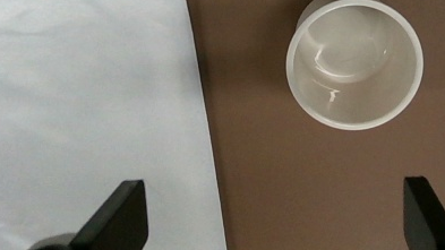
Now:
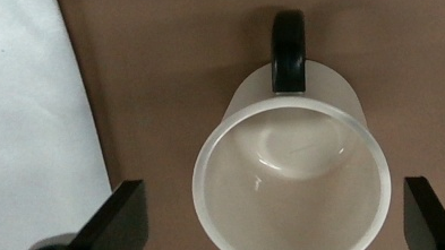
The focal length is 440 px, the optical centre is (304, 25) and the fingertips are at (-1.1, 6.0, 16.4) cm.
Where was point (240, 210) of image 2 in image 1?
[311, 92]
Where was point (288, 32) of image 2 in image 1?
out of view
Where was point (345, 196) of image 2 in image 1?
[386, 85]
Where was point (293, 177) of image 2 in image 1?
[343, 81]
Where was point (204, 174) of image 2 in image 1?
[294, 54]
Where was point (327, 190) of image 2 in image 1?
[370, 86]
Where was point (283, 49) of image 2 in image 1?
out of view
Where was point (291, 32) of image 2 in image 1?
out of view
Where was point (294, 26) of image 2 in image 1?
out of view
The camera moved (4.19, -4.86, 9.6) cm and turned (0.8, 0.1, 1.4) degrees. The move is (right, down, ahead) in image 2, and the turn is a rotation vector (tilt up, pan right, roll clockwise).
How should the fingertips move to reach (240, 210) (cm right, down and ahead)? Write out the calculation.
Match in image 1: (311, 92)
Lens distortion: small
Corrected for the turn = (311, 92) rotated by (-0.8, -0.1, -1.4) degrees = (312, 98)
Parallax in y = 98 - 210 = -112 px
Pixels from centre = 98 - 25 = 73 px
Depth = (focal length * move down - pixels from centre * move ahead) / parallax = (440 * (-4.86) - 73 * 9.6) / (-112) = (-2138.4 - 700.8) / (-112) = -2839.2 / (-112) = 25.3 cm
Right of the camera = (x - centre x) * depth / focal length = (240 - 304) * 25.3 / 440 = -3.7 cm
Down from the camera = (y - centre y) * depth / focal length = (210 - 25) * 25.3 / 440 = 10.6 cm
Offset = (right, down, depth) - fingertips = (-3.7, 10.6, 25.3) - (-1.1, 6.0, 16.4) = (-2.6, 4.6, 8.9) cm
Between the fingers? no
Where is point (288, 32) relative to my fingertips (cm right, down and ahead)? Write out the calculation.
Match in image 1: out of view, so can't triangulate
Estimated depth: about 22.1 cm
Right of the camera = (x - centre x) * depth / focal length = (288 - 304) * 22.1 / 440 = -0.8 cm
Down from the camera = (y - centre y) * depth / focal length = (32 - 25) * 22.1 / 440 = 0.4 cm
Offset = (right, down, depth) - fingertips = (-0.8, 0.4, 22.1) - (-1.1, 6.0, 16.4) = (0.3, -5.6, 5.7) cm
Between the fingers? no
